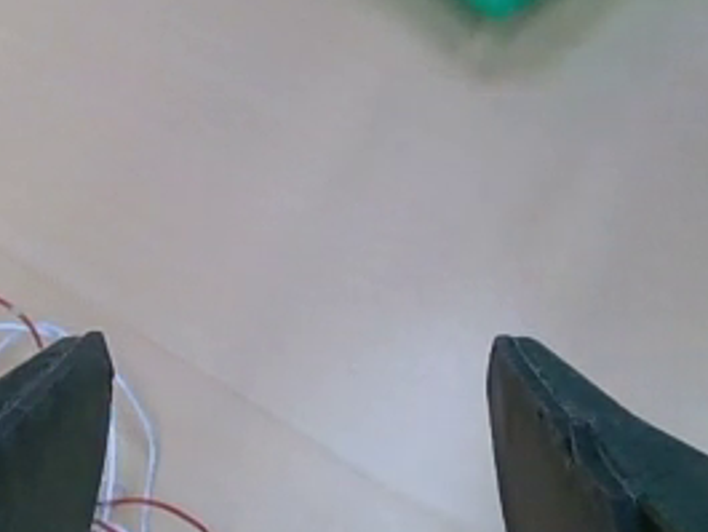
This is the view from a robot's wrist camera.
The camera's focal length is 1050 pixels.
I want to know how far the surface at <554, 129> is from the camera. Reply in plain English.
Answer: That's 39.5 cm.
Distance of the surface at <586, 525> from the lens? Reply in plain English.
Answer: About 9.2 cm from the camera.
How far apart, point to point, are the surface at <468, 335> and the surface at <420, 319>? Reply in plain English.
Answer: About 1.7 cm apart.
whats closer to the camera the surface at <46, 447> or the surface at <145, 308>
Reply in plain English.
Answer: The surface at <46, 447>, it seems.
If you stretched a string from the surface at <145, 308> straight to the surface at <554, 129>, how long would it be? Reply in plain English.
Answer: Somewhere around 16.5 cm.
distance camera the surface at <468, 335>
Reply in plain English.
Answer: It's roughly 35.8 cm from the lens.
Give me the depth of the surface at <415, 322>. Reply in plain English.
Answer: That's 35.9 cm.
